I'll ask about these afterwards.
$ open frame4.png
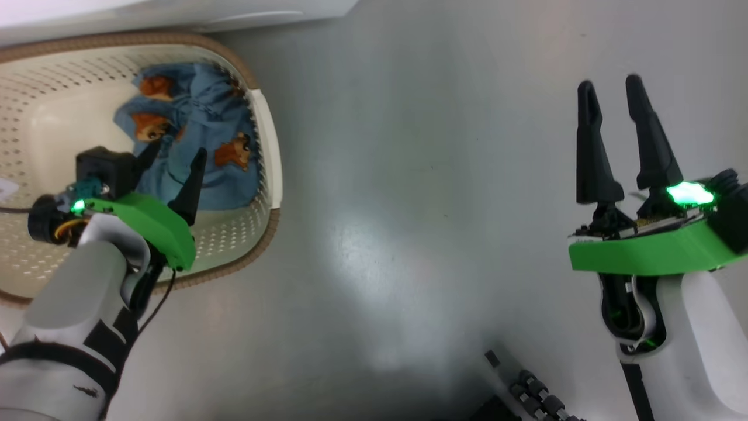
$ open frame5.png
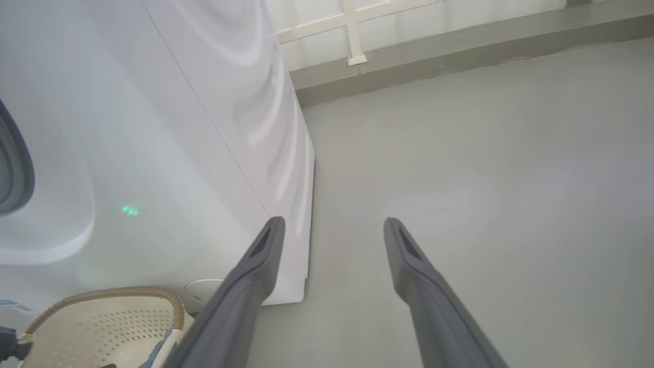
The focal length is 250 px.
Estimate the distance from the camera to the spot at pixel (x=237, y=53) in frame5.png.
31.3 cm
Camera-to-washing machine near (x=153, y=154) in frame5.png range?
19.9 cm
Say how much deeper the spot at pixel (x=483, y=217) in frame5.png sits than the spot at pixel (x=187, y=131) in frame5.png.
26.3 cm
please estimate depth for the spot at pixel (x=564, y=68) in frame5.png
74.7 cm
